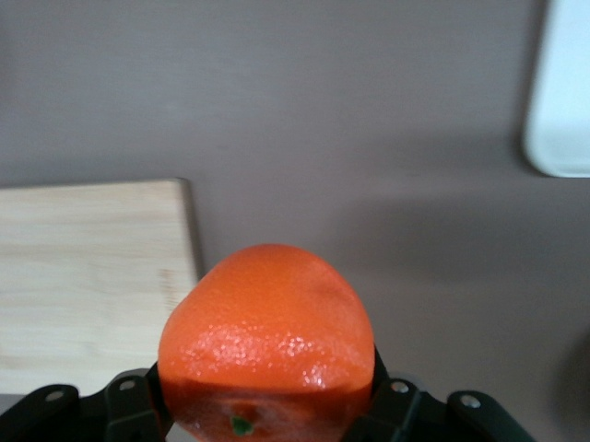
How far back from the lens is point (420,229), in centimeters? 31.8
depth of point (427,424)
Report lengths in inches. 4.0
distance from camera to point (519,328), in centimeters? 33.7
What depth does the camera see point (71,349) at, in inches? 15.1
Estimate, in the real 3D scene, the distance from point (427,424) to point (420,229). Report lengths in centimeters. 23.4
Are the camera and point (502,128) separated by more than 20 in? no
